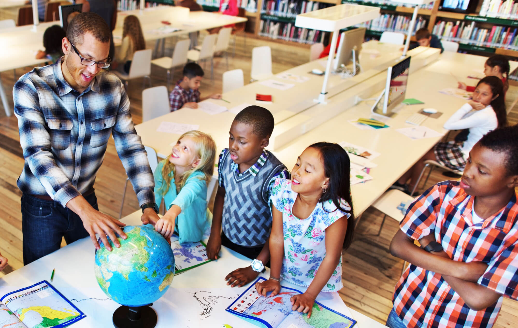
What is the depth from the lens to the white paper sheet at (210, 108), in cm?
358.0
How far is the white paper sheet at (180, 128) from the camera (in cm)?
313.3
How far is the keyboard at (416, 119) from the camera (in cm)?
372.5
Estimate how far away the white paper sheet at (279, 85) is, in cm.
431.2
